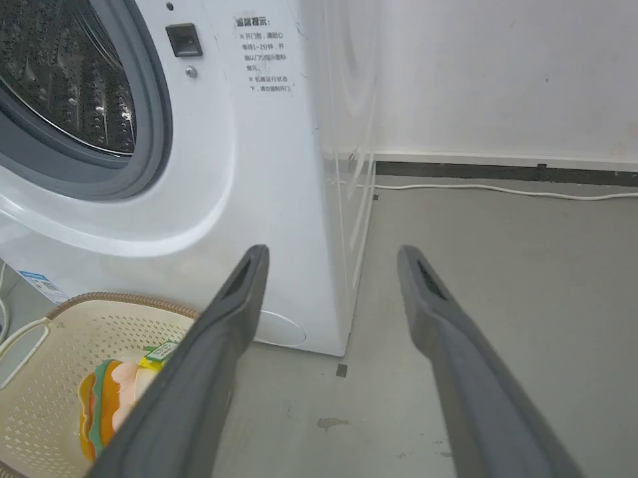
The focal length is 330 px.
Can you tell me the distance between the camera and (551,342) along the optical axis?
0.526 metres

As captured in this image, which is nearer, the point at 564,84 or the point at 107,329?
the point at 107,329

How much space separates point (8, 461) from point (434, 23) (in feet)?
3.029

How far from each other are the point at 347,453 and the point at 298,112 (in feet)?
1.500

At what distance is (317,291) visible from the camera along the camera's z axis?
39.4 centimetres

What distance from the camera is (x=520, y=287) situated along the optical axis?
0.603 m

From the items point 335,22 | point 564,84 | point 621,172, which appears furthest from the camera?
point 621,172

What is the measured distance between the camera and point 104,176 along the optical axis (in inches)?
15.43

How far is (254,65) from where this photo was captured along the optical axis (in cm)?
21.6

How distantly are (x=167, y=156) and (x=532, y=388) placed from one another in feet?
1.932

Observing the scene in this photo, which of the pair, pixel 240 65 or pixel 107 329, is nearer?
pixel 240 65

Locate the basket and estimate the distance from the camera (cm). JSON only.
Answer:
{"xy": [26, 371], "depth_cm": 46.0}

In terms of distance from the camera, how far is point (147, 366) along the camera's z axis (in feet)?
1.589

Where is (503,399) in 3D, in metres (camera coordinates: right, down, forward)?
(0.036, 0.031, 0.062)

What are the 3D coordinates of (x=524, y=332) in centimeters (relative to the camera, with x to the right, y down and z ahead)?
(34.9, 16.0, 54.2)

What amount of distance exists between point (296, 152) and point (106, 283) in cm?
44.2

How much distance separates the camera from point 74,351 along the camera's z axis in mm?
527

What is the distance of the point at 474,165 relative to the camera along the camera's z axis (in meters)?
0.787
